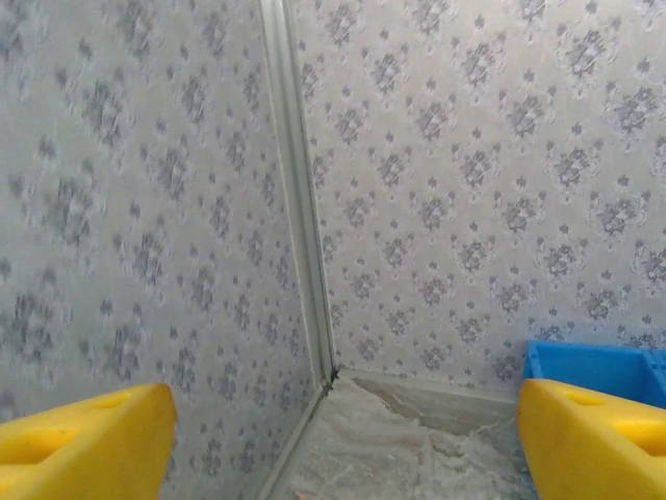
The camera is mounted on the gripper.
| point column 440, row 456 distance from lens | 559 millimeters |
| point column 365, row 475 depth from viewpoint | 544 millimeters |
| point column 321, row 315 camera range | 720 millimeters |
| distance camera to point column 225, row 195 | 477 millimeters |
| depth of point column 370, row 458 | 567 millimeters |
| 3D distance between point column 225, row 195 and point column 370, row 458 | 407 millimeters |
